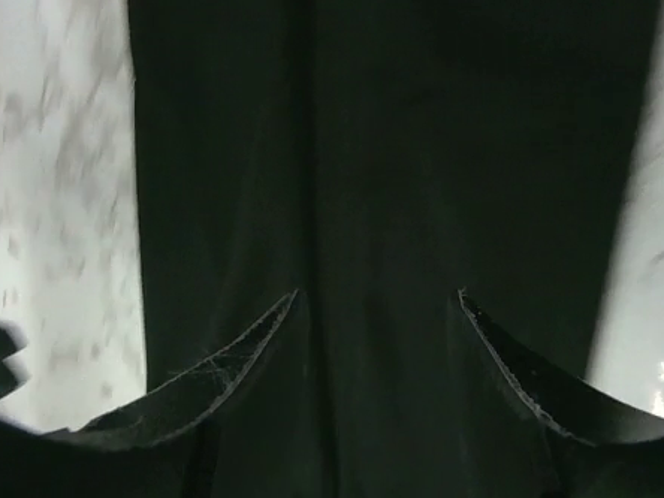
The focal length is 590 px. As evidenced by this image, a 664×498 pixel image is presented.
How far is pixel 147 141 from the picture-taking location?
0.972 ft

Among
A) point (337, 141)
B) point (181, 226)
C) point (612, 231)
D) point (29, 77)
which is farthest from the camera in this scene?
point (29, 77)

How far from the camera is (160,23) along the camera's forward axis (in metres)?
0.27

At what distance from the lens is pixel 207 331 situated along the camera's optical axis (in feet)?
1.03

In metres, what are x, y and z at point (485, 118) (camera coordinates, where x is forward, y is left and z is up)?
(0.211, -0.057, 0.048)

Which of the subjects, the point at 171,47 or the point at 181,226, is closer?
the point at 171,47

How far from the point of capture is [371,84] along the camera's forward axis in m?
0.23

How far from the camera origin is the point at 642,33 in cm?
17.8

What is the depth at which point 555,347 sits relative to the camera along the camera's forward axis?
22.5cm

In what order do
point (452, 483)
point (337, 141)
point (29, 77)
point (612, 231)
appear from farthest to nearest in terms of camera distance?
point (29, 77) > point (452, 483) > point (337, 141) > point (612, 231)

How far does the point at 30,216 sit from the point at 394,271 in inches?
9.13

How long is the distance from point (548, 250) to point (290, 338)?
0.13 metres

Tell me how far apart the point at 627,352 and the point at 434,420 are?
0.294ft

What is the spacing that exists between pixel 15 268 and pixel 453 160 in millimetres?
292

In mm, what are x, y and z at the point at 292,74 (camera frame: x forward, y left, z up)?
(243, 16, 73)

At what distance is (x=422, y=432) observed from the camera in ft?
0.87

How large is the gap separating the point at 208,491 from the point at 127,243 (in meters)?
0.28

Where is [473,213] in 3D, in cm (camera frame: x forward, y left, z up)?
(22.5, -5.5, 1.4)

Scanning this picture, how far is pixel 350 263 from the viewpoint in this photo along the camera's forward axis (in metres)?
0.26

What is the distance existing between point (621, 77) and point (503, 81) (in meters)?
0.04

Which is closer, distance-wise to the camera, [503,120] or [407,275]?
[503,120]

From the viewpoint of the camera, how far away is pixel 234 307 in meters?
0.30

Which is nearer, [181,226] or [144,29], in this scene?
[144,29]
